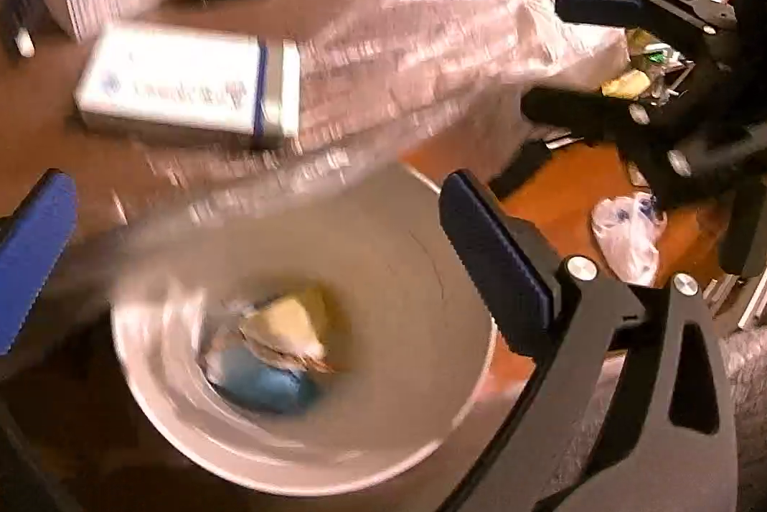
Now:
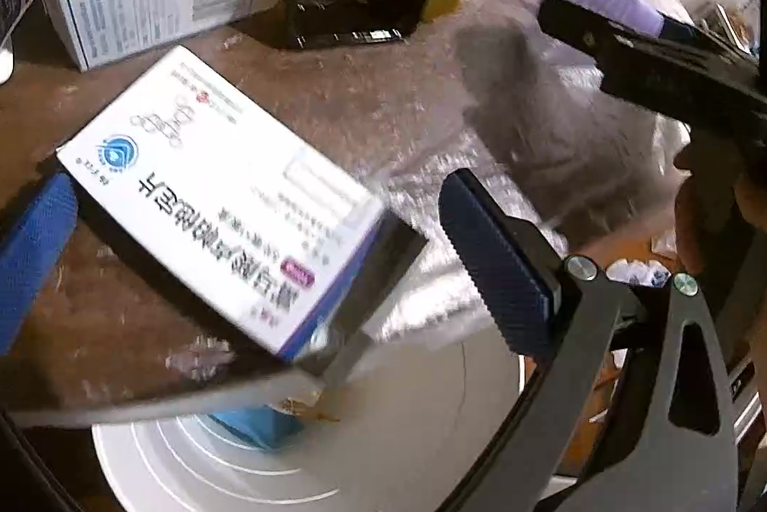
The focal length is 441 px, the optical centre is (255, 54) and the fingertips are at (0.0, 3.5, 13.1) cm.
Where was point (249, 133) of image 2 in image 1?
[188, 41]
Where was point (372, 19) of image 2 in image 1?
out of view
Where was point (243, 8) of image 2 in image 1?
out of view
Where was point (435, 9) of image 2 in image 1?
out of view
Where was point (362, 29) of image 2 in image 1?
out of view
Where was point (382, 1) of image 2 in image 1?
out of view
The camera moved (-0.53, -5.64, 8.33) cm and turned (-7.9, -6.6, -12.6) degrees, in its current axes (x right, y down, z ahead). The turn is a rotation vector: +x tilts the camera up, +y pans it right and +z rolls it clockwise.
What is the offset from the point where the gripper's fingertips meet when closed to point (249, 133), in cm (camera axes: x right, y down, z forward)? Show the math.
Same point in image 1: (188, 41)
Lens distortion: small
With the camera's turn undone = (188, 41) rotated by (7.9, 6.6, 12.6) degrees = (249, -29)
Parallax in y = -29 - 133 = -162 px
Pixels from centre = -29 - 54 = -83 px
Depth = (focal length * move down - pixels from centre * move ahead) / parallax = (441 * (-5.64) - (-83) * 8.33) / (-162) = (-2487.24 - (-691.39)) / (-162) = -1795.85 / (-162) = 11.1 cm
Right of the camera = (x - centre x) * depth / focal length = (249 - 255) * 11.1 / 441 = -0.2 cm
Down from the camera = (y - centre y) * depth / focal length = (133 - 54) * 11.1 / 441 = 2.0 cm
Offset = (right, down, depth) - fingertips = (-0.2, 2.0, 11.1) - (0.0, 3.5, 13.1) = (-0.2, -1.5, -2.0) cm
Is that point where the fingertips would close? no
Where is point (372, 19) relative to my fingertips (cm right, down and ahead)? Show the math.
Same point in image 1: out of view, so can't triangulate
Depth ≈ 15.1 cm
Right of the camera = (x - centre x) * depth / focal length = (372 - 255) * 15.1 / 441 = 4.0 cm
Down from the camera = (y - centre y) * depth / focal length = (19 - 54) * 15.1 / 441 = -1.2 cm
Offset = (right, down, depth) - fingertips = (4.0, -1.2, 15.1) - (0.0, 3.5, 13.1) = (4.0, -4.7, 2.0) cm
Is that point where the fingertips would close? no
